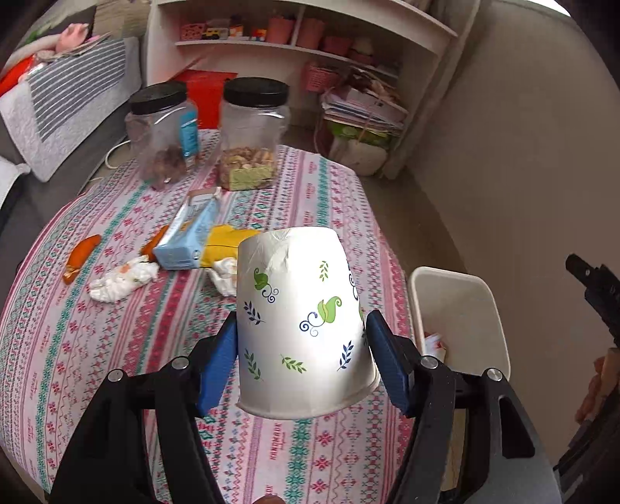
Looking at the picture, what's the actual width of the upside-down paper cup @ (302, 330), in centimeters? about 6 centimeters
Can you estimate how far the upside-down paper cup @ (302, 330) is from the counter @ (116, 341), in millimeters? about 241 millimeters
